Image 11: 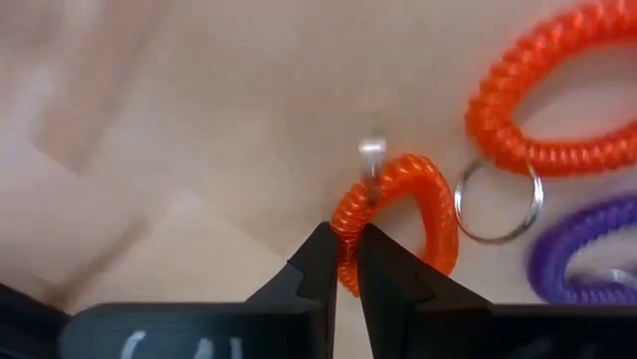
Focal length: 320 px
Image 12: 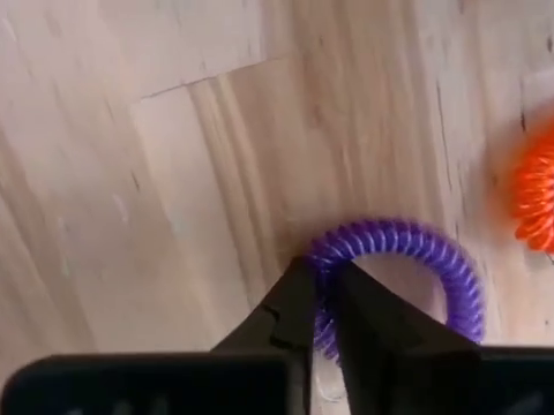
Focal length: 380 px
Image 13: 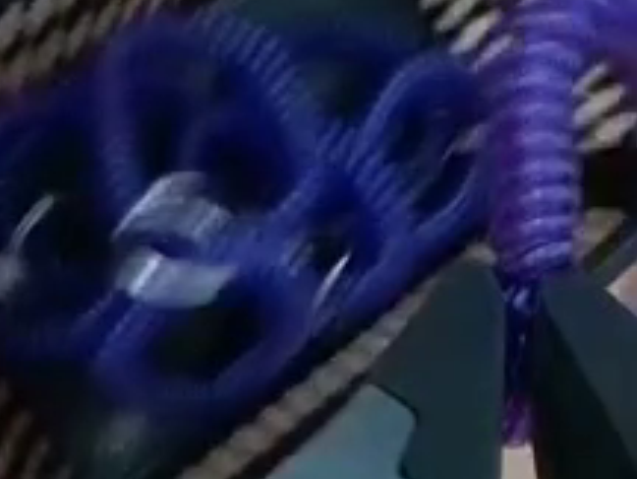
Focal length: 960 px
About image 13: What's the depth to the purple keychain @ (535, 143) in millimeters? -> Roughly 108 millimetres
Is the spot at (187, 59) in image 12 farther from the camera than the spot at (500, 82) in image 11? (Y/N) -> Y
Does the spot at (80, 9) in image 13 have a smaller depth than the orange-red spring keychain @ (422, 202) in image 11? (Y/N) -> N
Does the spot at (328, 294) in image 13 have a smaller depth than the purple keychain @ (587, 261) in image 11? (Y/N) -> N
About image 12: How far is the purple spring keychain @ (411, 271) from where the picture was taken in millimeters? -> Roughly 109 millimetres
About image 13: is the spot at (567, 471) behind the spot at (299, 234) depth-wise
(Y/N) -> N
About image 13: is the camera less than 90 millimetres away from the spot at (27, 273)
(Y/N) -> N
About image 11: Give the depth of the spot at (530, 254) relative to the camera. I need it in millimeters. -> Roughly 107 millimetres
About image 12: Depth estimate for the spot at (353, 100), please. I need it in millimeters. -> Roughly 102 millimetres
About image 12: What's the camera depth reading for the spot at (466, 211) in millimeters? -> Roughly 106 millimetres
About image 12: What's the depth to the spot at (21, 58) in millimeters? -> Roughly 102 millimetres
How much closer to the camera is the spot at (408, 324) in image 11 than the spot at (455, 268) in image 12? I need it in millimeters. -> 43 millimetres
